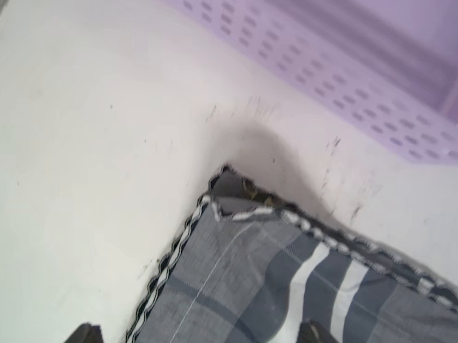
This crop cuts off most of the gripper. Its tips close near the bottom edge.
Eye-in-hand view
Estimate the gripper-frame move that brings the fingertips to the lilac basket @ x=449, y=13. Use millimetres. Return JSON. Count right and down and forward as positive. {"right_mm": 178, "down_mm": -77, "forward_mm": 181}
